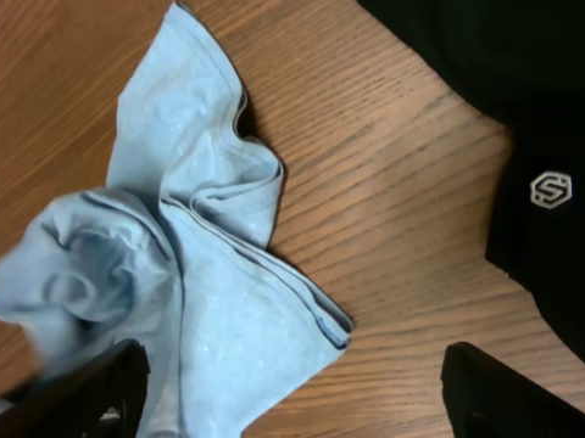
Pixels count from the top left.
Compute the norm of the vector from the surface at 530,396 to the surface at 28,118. 40.5 cm
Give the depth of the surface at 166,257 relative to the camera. 29.1 cm
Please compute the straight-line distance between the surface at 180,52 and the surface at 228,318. 19.7 cm
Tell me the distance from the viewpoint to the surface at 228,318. 30.7 cm
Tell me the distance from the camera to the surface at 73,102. 32.0 cm
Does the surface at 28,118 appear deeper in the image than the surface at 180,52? yes
